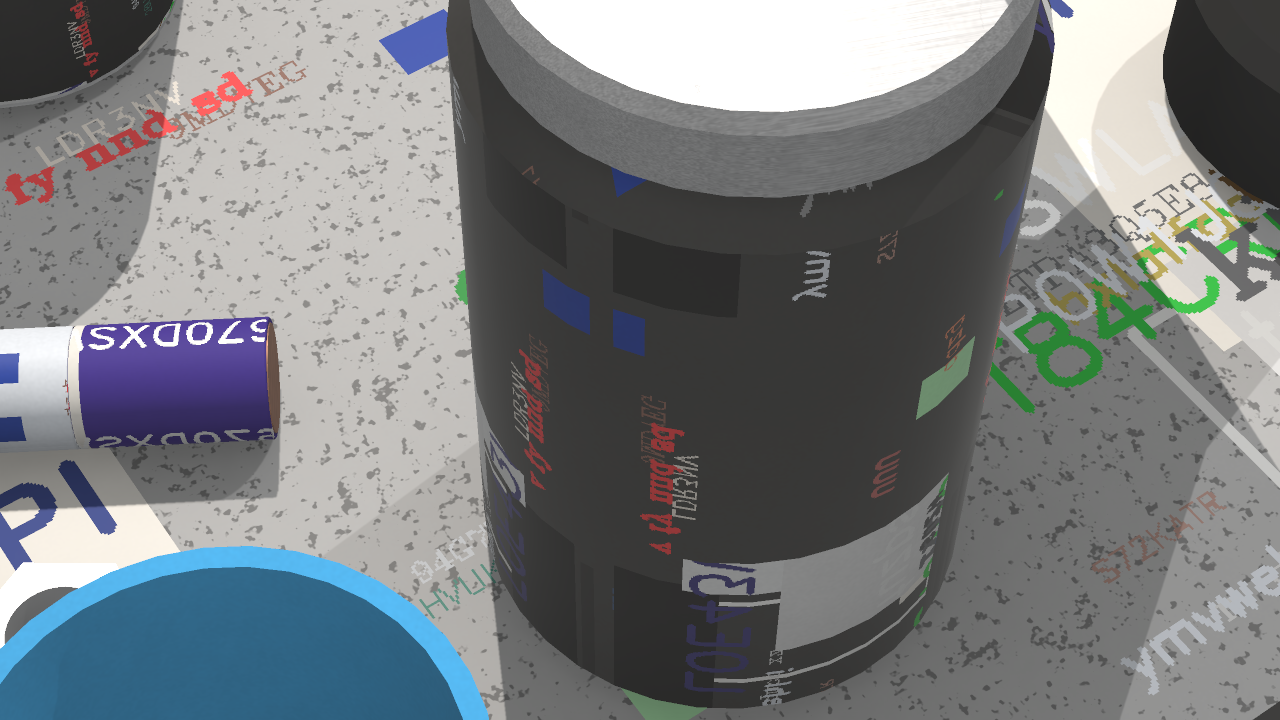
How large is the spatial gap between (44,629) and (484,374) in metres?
0.086

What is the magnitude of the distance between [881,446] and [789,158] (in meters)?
0.064

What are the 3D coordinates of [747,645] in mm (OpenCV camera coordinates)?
(16, 43, 377)

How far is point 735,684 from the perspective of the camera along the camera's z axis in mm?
387

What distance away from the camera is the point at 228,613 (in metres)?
0.312

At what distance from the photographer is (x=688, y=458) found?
1.109 ft

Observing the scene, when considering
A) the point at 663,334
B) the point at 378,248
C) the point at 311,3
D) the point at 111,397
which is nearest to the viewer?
the point at 663,334

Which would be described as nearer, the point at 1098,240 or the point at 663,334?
the point at 663,334

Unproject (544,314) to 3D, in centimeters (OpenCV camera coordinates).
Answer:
(-1.3, -0.6, 32.8)

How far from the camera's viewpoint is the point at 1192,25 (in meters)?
0.454

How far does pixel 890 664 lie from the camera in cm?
40.5

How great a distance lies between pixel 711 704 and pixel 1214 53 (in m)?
0.153

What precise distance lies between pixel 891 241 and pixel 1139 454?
0.140m

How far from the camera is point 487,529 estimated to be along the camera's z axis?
409mm

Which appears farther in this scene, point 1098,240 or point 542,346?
point 1098,240

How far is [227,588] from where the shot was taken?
308mm

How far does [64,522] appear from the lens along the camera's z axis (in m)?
0.420

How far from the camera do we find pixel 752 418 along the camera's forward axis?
0.329 m

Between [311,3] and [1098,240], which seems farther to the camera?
[311,3]

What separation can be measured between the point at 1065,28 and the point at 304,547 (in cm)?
18.4

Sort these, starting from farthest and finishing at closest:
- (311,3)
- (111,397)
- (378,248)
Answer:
(311,3) → (378,248) → (111,397)

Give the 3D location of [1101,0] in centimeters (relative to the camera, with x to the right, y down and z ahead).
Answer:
(9.1, -7.1, 49.4)

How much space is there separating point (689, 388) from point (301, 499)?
11.9 centimetres
